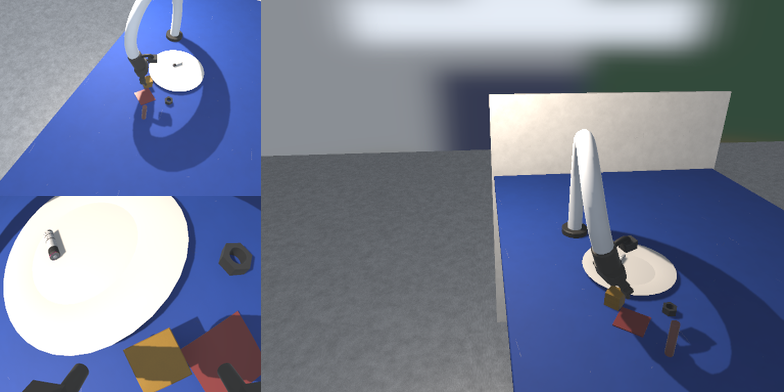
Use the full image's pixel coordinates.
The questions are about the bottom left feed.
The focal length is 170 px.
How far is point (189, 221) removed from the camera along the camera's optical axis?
0.191 m

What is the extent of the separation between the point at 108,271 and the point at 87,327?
6.4cm

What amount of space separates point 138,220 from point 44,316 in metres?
0.160

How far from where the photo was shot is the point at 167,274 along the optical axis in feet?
0.529

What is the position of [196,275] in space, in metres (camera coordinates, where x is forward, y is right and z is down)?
(0.169, 0.068, -0.021)

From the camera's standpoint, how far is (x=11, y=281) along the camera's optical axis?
0.210 metres

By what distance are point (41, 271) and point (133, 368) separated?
0.583 ft

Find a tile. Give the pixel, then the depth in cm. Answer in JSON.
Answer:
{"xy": [225, 349], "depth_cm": 13.8}

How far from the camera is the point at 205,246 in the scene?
0.578 ft

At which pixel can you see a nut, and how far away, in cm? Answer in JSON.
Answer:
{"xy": [239, 254], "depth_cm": 15.8}

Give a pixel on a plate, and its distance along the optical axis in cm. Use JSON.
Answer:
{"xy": [96, 264], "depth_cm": 19.2}

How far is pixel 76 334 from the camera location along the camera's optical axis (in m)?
0.164

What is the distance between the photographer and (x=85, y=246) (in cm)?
20.4

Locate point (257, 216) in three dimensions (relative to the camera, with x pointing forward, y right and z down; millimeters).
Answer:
(177, 172, -123)

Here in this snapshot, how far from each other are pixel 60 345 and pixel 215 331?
0.159 m

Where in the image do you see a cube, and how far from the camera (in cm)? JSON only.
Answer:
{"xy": [157, 361], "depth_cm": 11.5}

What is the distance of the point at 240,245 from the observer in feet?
0.497

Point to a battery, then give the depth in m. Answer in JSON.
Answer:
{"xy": [51, 245], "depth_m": 0.200}

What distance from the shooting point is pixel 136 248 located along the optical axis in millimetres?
187
